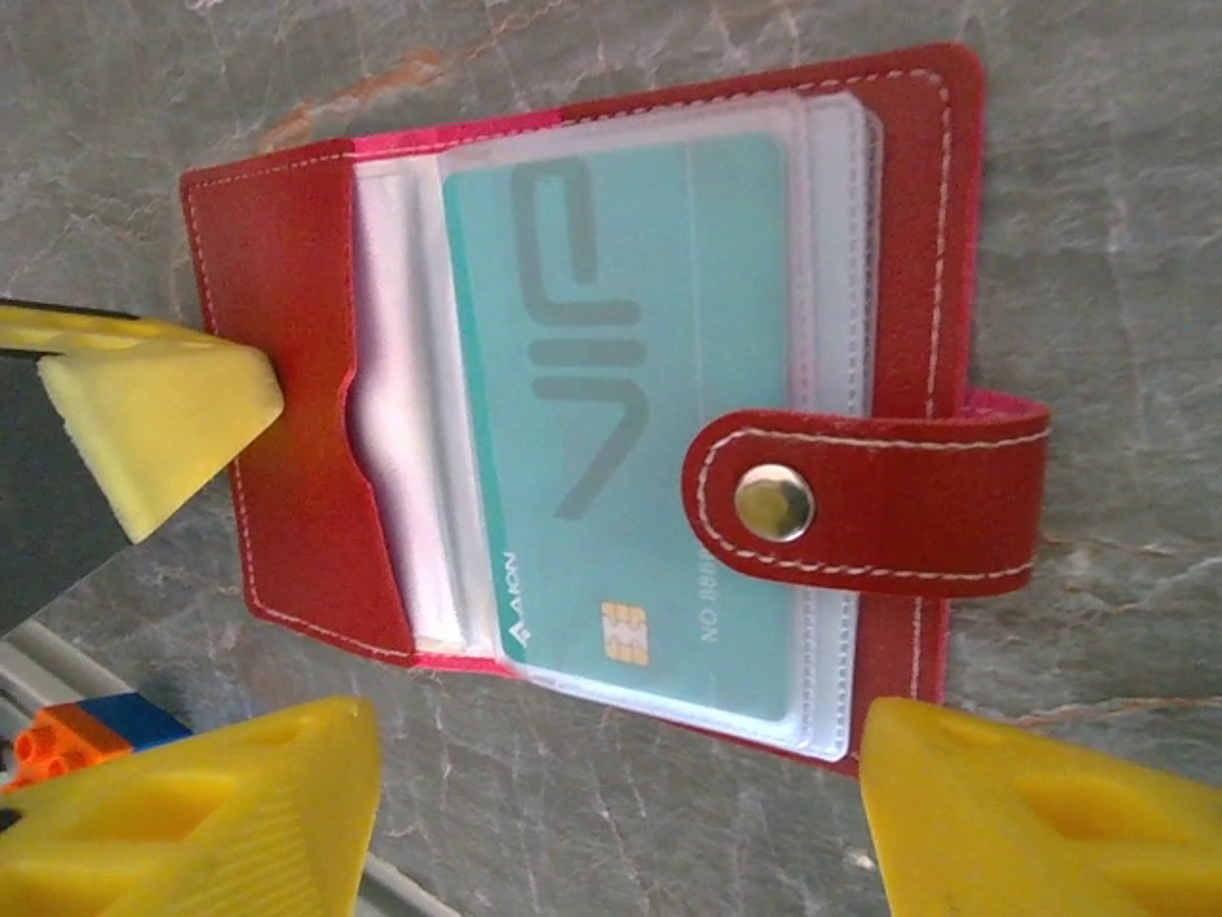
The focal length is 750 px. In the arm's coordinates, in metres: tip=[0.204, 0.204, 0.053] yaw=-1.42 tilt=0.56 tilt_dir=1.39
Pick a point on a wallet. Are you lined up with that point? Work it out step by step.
Wallet: at (634, 438)
Spot straight below the gripper: (712, 636)
Gap right in the image ≈ -0.014 m
Gap up in the image ≈ 0.030 m
Image right, in the arm's axes = (cos(yaw), sin(yaw)) = (cos(-1.42), sin(-1.42)) = (0.150, -0.989)
Image up, in the arm's axes = (-sin(yaw), cos(yaw)) = (0.989, 0.150)
Move = gap right × image right + gap up × image up = -0.014 × (0.150, -0.989) + 0.030 × (0.989, 0.150) = (0.028, 0.018) m
Goal = tip + move = (0.204, 0.204) + (0.028, 0.018) = (0.232, 0.222) m
Length of the move = √(0.028² + 0.018²) = 0.033 m
Lined up (within 0.02 m)? 0.033 ≥ 0.02, so no
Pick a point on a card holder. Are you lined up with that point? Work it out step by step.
Card holder: at (936, 463)
Spot straight below the gripper: (712, 636)
Gap right in the image ≈ 0.030 m
Gap up in the image ≈ 0.035 m
Image right, in the arm's axes = (cos(yaw), sin(yaw)) = (cos(-1.42), sin(-1.42)) = (0.150, -0.989)
Image up, in the arm's axes = (-sin(yaw), cos(yaw)) = (0.989, 0.150)
Move = gap right × image right + gap up × image up = 0.030 × (0.150, -0.989) + 0.035 × (0.989, 0.150) = (0.039, -0.024) m
Goal = tip + move = (0.204, 0.204) + (0.039, -0.024) = (0.243, 0.180) m
Length of the move = √(0.039² + (-0.024)²) = 0.046 m
Lined up (within 0.02 m)? 0.046 ≥ 0.02, so no
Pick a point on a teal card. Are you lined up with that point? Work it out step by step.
Teal card: at (621, 276)
Spot straight below the gripper: (712, 636)
Gap right in the image ≈ -0.016 m
Gap up in the image ≈ 0.054 m
Image right, in the arm's axes = (cos(yaw), sin(yaw)) = (cos(-1.42), sin(-1.42)) = (0.150, -0.989)
Image up, in the arm's axes = (-sin(yaw), cos(yaw)) = (0.989, 0.150)
Move = gap right × image right + gap up × image up = -0.016 × (0.150, -0.989) + 0.054 × (0.989, 0.150) = (0.051, 0.024) m
Goal = tip + move = (0.204, 0.204) + (0.051, 0.024) = (0.255, 0.228) m
Length of the move = √(0.051² + 0.024²) = 0.056 m
Lined up (within 0.02 m)? 0.056 ≥ 0.02, so no
